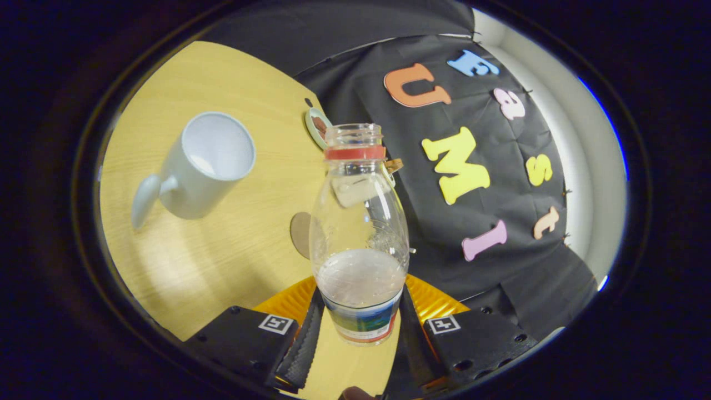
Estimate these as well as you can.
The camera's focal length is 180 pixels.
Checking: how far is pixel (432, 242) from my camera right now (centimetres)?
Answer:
83 cm
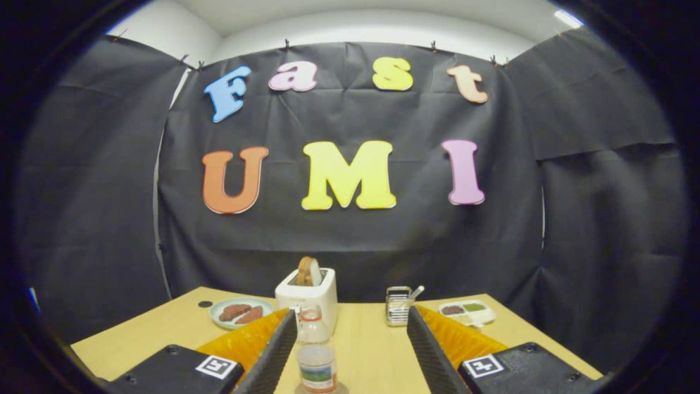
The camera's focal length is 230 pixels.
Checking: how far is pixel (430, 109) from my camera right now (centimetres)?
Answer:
92 cm
